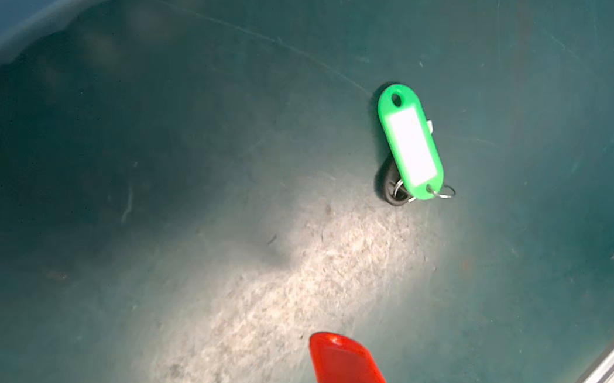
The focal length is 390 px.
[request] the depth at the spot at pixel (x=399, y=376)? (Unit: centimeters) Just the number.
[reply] 20.1
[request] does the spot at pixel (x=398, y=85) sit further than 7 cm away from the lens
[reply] yes
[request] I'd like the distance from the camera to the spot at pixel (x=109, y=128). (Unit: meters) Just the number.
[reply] 0.143
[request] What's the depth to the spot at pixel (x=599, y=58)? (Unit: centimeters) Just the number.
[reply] 20.2
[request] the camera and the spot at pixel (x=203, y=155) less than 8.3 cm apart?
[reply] no
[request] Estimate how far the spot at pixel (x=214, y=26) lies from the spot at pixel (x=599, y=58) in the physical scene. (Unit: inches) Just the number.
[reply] 8.2
